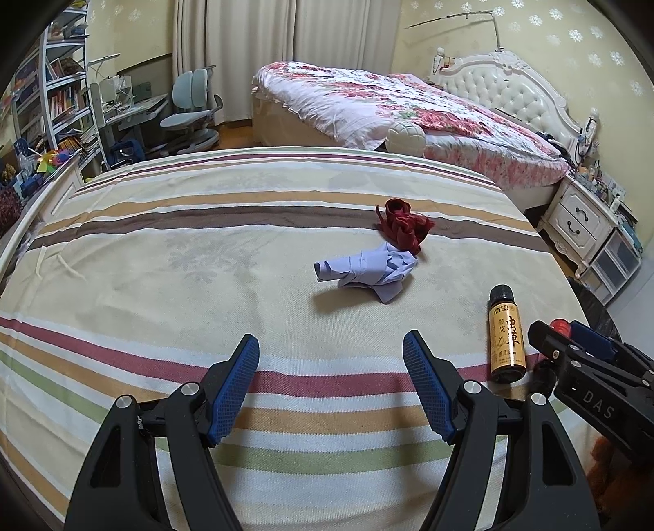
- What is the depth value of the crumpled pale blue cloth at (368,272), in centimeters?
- Depth: 15.2 centimeters.
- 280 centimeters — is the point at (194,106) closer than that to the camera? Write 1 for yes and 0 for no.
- 1
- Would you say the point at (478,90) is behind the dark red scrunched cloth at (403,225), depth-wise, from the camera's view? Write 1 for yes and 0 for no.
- 1
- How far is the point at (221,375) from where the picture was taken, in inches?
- The camera is 3.3 inches from the point at (221,375).
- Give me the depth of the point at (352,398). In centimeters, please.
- That's 11.8 centimeters.
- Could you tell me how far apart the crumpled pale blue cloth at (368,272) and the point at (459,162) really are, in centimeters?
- About 68.9 centimeters.
